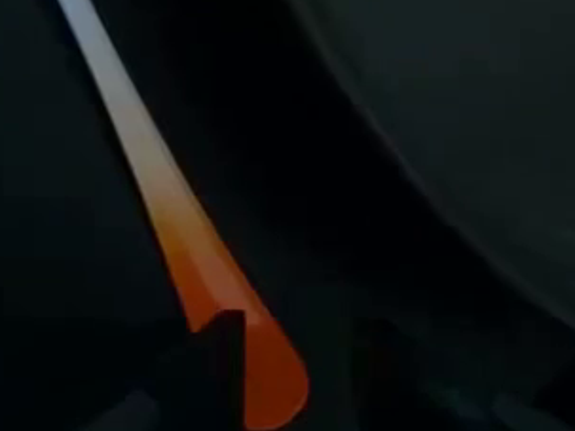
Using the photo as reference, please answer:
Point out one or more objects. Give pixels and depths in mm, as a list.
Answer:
- fork (137,158): 106 mm

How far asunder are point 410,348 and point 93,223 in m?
0.056

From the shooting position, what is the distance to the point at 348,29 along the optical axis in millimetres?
129

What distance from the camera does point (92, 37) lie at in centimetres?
10.4

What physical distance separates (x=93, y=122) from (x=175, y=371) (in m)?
0.050

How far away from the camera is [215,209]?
11.4 cm

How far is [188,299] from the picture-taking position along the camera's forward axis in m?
0.110

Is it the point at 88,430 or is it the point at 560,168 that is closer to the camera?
the point at 88,430

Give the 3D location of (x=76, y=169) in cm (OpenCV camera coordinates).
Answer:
(-3.6, -0.8, 10.4)

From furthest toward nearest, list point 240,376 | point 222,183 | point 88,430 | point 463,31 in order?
point 463,31
point 222,183
point 240,376
point 88,430

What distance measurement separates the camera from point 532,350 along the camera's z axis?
14.4cm

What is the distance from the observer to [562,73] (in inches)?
6.07

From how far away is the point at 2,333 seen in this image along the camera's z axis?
0.097 m

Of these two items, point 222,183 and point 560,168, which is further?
point 560,168

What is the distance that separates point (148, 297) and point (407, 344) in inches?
1.79

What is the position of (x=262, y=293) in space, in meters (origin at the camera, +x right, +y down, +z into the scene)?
(-0.005, 0.015, 0.117)

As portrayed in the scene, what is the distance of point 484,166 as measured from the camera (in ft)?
0.465

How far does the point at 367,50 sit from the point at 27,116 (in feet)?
0.227
